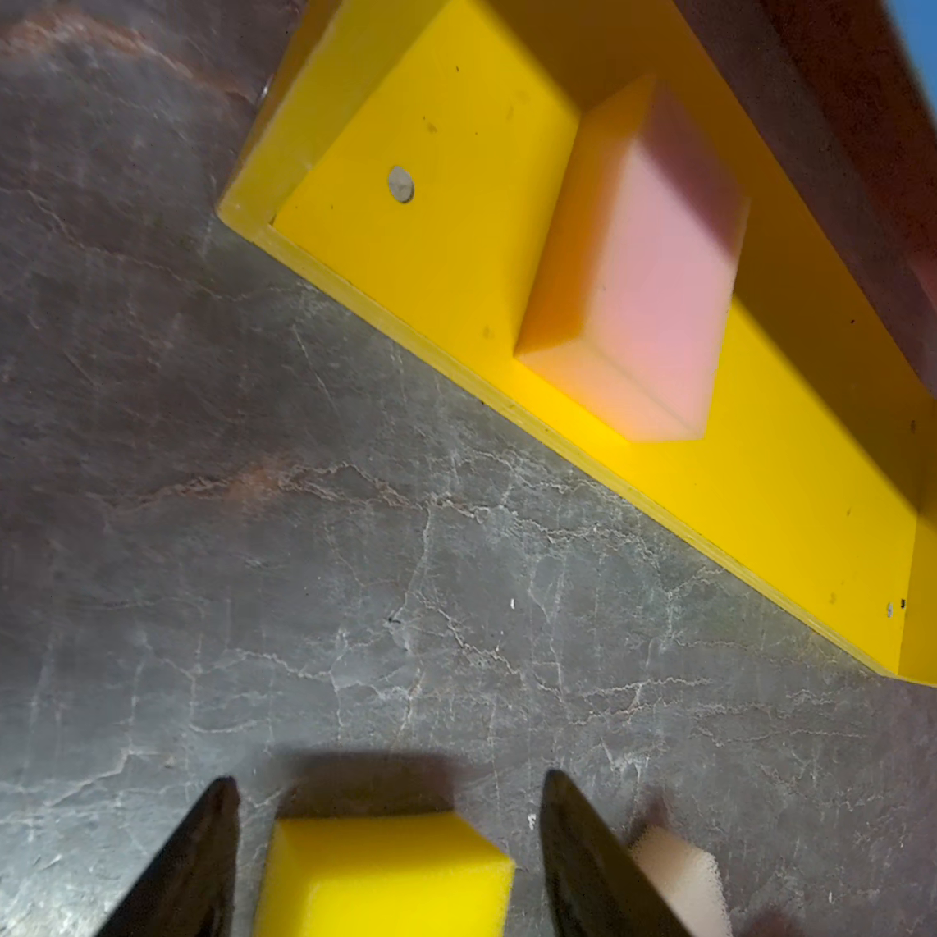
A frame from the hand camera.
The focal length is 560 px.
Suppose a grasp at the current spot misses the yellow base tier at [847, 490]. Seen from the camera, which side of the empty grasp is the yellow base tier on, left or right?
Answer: right
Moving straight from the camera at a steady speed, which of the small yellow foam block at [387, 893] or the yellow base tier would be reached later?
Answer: the yellow base tier
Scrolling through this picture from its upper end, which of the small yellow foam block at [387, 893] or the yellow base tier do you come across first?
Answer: the yellow base tier
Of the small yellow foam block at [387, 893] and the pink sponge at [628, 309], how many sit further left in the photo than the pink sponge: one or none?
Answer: one
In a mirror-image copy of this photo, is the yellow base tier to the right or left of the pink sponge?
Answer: left
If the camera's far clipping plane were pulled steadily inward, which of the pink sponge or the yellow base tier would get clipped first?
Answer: the yellow base tier
